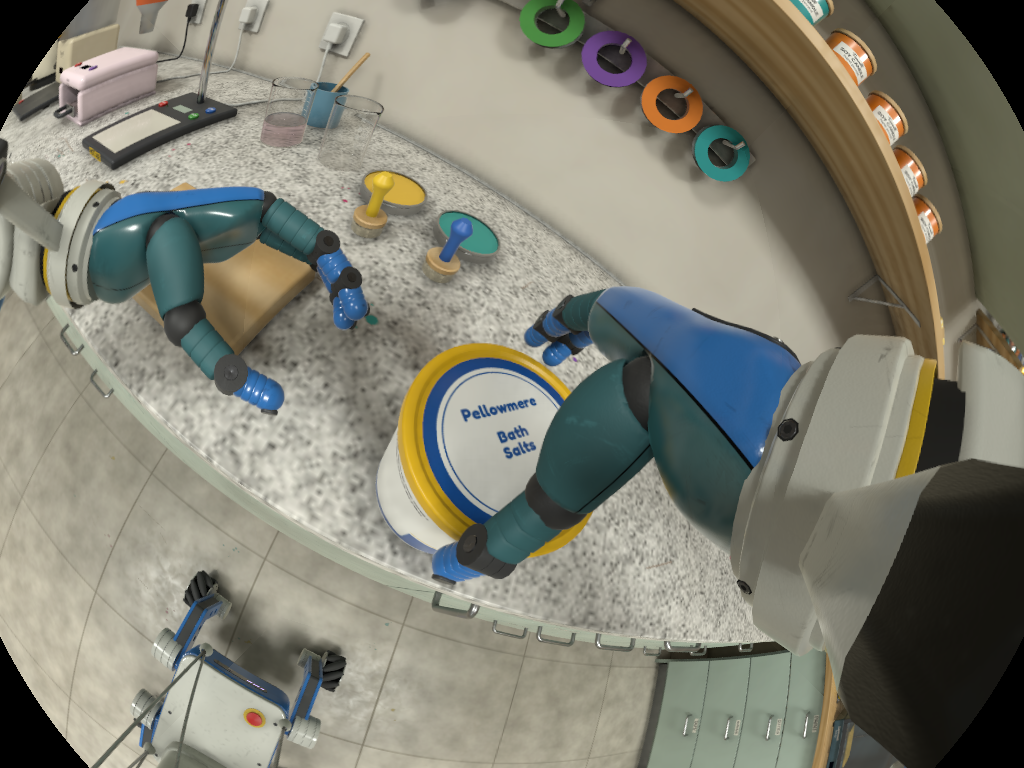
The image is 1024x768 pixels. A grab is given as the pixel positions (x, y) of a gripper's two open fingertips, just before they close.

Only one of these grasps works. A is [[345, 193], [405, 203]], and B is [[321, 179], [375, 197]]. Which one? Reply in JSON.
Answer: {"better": "A", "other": "finger_hits_object"}

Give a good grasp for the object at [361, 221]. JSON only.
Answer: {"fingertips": [[357, 193], [395, 204]]}

